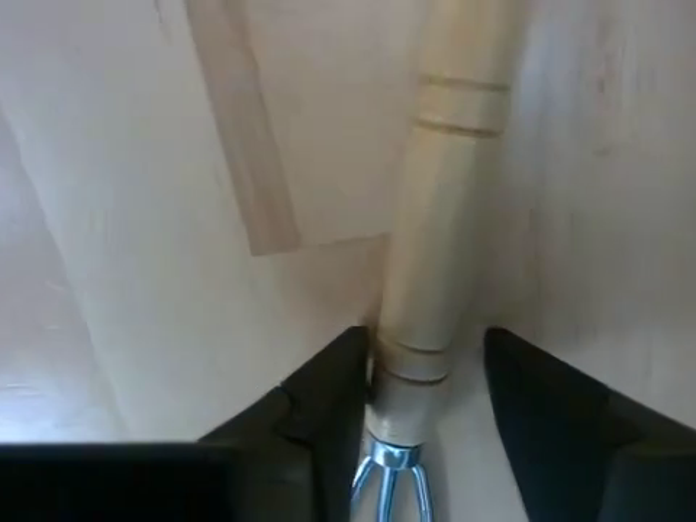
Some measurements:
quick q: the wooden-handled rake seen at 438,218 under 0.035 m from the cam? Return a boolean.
False

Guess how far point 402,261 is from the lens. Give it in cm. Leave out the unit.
8.3

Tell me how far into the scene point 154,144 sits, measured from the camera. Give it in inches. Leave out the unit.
3.3

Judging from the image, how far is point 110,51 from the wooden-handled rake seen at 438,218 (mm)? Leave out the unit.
61

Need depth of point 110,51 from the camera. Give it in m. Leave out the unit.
0.081

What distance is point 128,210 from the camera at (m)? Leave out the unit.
0.086

